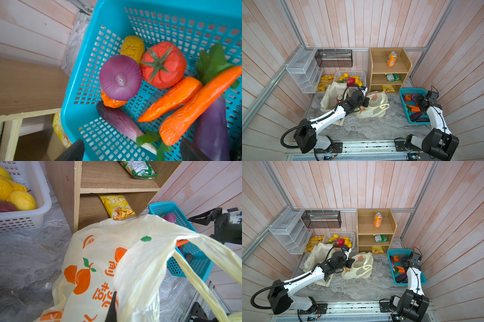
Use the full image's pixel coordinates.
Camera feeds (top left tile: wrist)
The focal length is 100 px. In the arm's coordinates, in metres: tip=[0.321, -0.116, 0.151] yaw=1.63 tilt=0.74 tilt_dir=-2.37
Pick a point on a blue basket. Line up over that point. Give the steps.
Blue basket: pixel (75, 107)
Where the gripper would land: (163, 116)
Error right in the image ≈ -0.172 m
Error up in the image ≈ 0.016 m
Image right, in the arm's axes = (cos(yaw), sin(yaw)) = (cos(1.63), sin(1.63)) = (-0.059, 0.998)
Image up, in the arm's axes = (-sin(yaw), cos(yaw)) = (-0.998, -0.059)
Move = error right × image right + error up × image up = -0.172 × (-0.059, 0.998) + 0.016 × (-0.998, -0.059) = (-0.006, -0.173) m
Target = tip + move = (0.321, -0.116) + (-0.006, -0.173) = (0.315, -0.289) m
Distance to move = √((-0.006)² + (-0.173)²) = 0.173 m
Lined up to begin with (within 0.02 m)? 0.173 ≥ 0.02, so no
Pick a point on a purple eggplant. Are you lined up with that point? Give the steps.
Purple eggplant: pixel (211, 123)
Where the gripper would land: (163, 116)
Error right in the image ≈ 0.075 m
Error up in the image ≈ 0.004 m
Image right, in the arm's axes = (cos(yaw), sin(yaw)) = (cos(1.63), sin(1.63)) = (-0.059, 0.998)
Image up, in the arm's axes = (-sin(yaw), cos(yaw)) = (-0.998, -0.059)
Move = error right × image right + error up × image up = 0.075 × (-0.059, 0.998) + 0.004 × (-0.998, -0.059) = (-0.008, 0.075) m
Target = tip + move = (0.321, -0.116) + (-0.008, 0.075) = (0.313, -0.041) m
Distance to move = √((-0.008)² + 0.075²) = 0.075 m
Lined up (within 0.02 m)? 0.075 ≥ 0.02, so no
